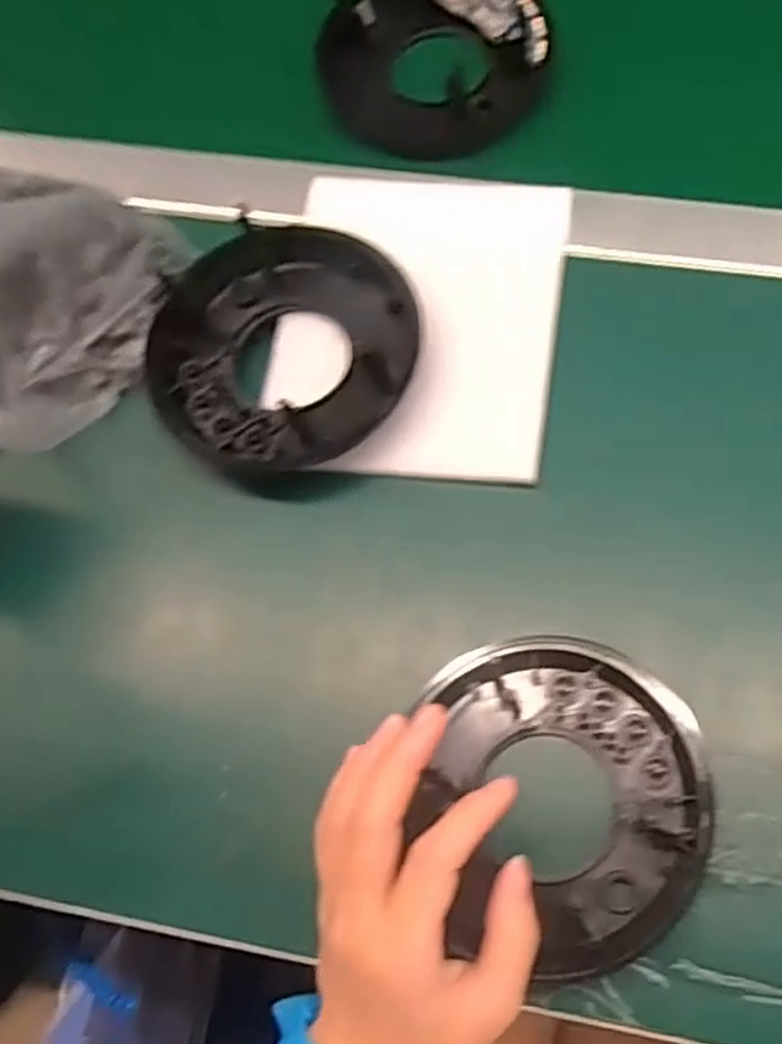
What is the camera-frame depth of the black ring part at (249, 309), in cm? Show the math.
Opposite edges: (145, 351), (419, 351)
Real span across the line of sight ≈ 13.1 cm
Span in pixels = 419 − 145 = 274 px
Focal length ≈ 830 px
Distance = focal length × real span / span in pixels = 830 × 13.1 / 274 = 39.7 cm
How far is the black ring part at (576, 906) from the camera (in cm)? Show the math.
Opposite edges: (559, 637), (559, 985)
Real span across the line of sight ≈ 14.0 cm
Span in pixels = 985 − 637 = 348 px
Distance = focal length × real span / span in pixels = 830 × 14.0 / 348 = 33.4 cm
